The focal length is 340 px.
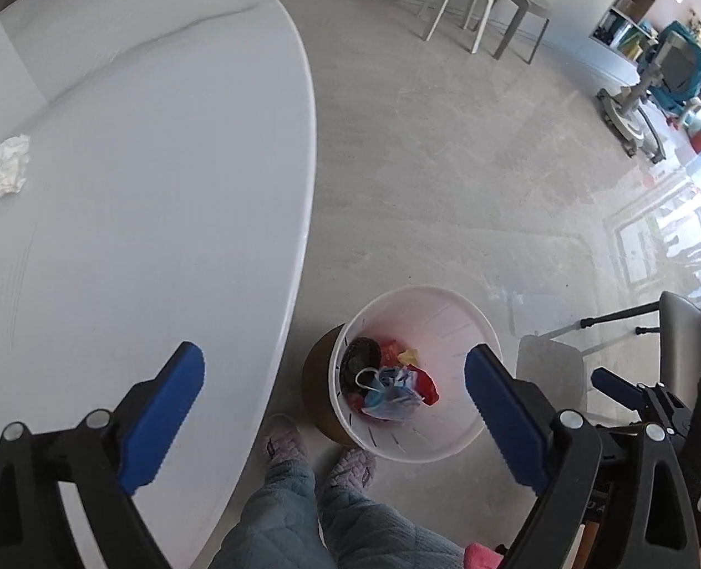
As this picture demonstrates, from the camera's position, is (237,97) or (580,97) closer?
(237,97)

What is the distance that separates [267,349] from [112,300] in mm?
118

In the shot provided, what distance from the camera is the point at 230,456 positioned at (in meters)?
0.188

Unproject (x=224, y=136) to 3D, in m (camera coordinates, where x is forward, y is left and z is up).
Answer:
(0.245, 0.102, 0.120)

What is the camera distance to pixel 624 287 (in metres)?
1.212

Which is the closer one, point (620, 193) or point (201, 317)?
point (201, 317)

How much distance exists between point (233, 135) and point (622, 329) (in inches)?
63.80

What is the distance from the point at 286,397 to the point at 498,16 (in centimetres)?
233.6

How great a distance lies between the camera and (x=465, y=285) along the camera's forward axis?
1.067m

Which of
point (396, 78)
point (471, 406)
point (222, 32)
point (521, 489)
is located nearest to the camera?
point (222, 32)

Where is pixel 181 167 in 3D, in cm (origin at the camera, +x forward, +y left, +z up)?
(23.3, 13.2, 9.0)

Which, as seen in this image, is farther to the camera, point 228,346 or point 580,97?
point 580,97

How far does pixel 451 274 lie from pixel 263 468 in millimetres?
810

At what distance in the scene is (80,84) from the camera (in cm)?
24.1

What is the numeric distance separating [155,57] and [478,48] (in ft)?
6.151

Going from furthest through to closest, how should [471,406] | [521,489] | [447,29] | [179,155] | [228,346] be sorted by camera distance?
1. [447,29]
2. [521,489]
3. [471,406]
4. [179,155]
5. [228,346]

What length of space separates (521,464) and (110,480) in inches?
3.87

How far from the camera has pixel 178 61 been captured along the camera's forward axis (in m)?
0.263

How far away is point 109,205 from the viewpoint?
8.46 inches

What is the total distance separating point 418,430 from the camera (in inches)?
19.48

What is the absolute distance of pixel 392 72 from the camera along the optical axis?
4.247 ft

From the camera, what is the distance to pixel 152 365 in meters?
0.194

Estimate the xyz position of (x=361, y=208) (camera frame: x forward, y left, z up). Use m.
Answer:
(1.079, -0.035, 0.245)
